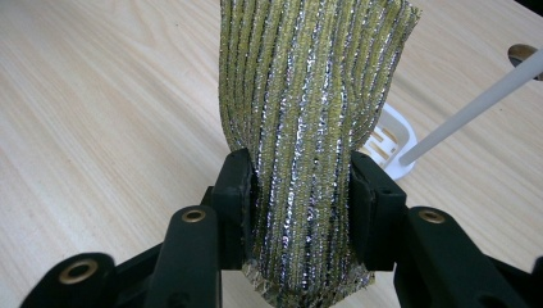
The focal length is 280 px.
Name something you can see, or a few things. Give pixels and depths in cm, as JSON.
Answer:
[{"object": "ribbed gold-and-silver scouring cloth", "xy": [307, 116], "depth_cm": 7.8}]

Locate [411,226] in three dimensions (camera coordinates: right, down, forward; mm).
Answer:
(34, 17, 66)

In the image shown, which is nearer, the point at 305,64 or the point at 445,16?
the point at 305,64

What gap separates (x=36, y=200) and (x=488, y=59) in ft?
1.33

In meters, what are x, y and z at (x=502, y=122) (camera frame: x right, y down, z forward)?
(0.207, -0.028, 0.247)

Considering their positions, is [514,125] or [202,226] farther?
[514,125]

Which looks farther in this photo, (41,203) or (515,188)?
(515,188)

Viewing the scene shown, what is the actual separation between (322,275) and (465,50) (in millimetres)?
306

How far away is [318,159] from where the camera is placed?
80 millimetres

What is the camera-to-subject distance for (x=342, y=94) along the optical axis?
79 millimetres

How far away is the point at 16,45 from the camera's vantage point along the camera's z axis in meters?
0.23

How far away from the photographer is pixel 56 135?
19.7cm

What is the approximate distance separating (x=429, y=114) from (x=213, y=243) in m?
0.24

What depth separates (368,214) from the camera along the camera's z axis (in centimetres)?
7.5

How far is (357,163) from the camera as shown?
8.8 centimetres

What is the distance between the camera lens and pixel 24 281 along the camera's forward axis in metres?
0.16

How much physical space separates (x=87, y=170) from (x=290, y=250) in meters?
0.17

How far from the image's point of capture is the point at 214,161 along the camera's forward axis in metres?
0.20
